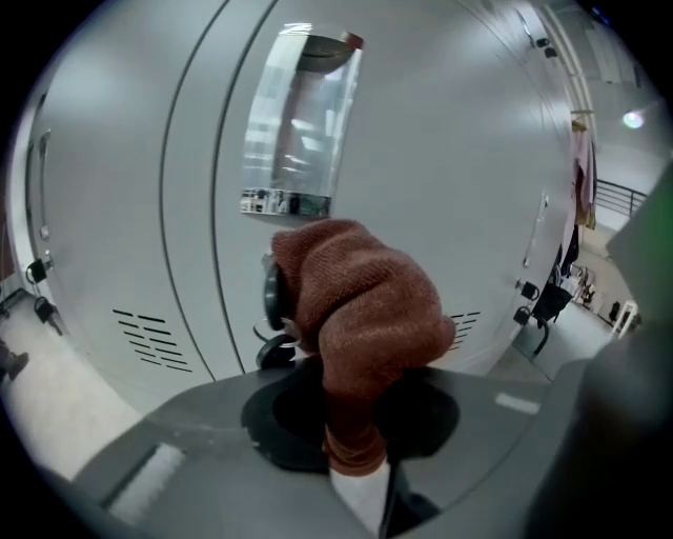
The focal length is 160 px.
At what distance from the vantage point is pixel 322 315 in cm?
7.7

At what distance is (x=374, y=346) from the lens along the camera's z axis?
6.3 cm

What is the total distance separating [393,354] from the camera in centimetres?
6.2

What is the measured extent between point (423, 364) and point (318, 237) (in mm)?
87

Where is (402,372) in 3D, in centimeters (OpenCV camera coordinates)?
(3.0, 4.8, 6.6)

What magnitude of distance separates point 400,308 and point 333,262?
0.127 ft

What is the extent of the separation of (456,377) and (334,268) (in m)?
0.072

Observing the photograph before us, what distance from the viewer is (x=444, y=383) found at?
0.157 feet

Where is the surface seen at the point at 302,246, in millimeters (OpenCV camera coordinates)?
(-20, -14, 85)

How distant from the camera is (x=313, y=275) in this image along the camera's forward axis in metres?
0.079

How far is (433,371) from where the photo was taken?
0.203ft

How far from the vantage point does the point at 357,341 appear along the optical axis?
6.6 centimetres

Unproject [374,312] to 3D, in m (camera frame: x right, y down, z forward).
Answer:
(0.016, 0.019, 0.070)

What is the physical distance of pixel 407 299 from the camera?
7.1 cm

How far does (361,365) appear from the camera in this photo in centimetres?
6.4
